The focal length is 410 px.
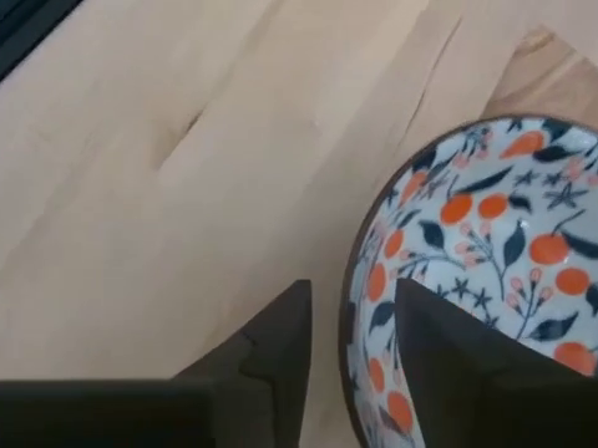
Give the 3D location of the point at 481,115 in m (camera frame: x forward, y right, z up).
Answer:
(0.171, 0.079, 0.047)

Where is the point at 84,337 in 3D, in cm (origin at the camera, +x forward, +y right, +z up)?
(12.8, -6.6, -3.5)

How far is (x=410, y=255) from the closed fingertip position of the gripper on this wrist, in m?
0.037

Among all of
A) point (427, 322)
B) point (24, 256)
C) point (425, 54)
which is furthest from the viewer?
point (425, 54)

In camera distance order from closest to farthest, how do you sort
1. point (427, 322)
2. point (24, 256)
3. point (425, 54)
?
point (427, 322) → point (24, 256) → point (425, 54)

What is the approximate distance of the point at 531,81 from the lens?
0.589 ft

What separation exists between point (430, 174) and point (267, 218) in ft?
0.192

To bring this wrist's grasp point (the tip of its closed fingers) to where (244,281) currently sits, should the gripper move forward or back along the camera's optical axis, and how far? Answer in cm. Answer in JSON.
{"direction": "forward", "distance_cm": 3.2}

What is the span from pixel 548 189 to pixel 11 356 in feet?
0.563

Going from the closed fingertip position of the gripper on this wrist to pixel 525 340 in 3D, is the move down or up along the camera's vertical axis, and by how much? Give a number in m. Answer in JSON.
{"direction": "down", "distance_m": 0.022}

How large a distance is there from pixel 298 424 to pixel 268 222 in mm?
77

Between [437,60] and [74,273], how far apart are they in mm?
162

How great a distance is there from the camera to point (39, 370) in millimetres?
124

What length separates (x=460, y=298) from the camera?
0.140 meters

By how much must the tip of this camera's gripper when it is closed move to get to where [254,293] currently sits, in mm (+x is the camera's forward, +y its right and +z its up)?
(32, -32, -4)

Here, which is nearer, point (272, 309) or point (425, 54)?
point (272, 309)

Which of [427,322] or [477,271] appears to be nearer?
[427,322]

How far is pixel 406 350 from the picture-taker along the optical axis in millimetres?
94

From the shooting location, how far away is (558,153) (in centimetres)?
11.4

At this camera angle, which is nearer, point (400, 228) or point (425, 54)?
point (400, 228)

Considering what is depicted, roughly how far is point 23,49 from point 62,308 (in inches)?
3.40

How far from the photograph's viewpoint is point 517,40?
18.2cm

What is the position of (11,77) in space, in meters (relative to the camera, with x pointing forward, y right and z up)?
(0.138, -0.094, 0.048)

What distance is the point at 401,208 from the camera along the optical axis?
121mm

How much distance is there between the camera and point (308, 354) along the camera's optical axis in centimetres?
9.0

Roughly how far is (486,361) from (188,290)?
3.90 inches

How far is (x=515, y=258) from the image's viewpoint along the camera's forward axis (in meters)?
0.138
